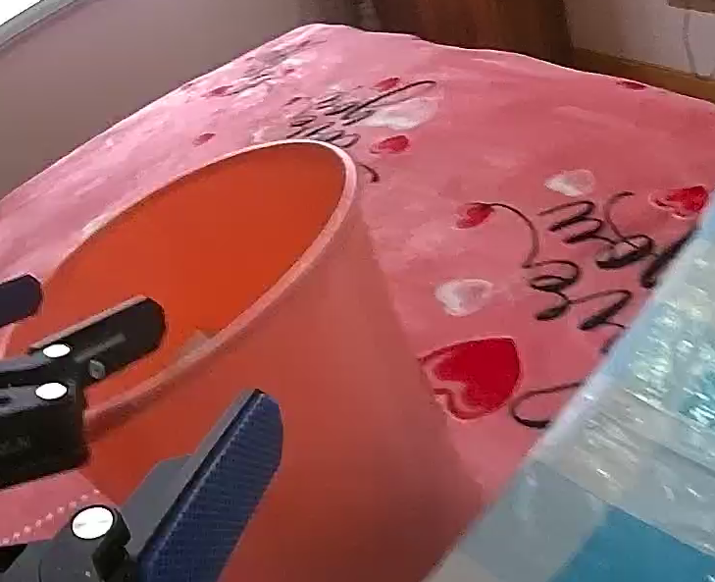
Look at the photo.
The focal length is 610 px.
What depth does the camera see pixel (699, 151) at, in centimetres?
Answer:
Approximately 54.7 centimeters
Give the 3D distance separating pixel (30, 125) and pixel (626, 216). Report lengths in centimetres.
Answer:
Approximately 248.4 centimeters
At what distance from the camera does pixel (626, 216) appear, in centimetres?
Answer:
Approximately 52.6 centimeters
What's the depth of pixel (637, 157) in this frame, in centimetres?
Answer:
Approximately 58.0 centimeters
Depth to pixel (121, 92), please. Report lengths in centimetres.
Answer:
Approximately 237.7 centimeters
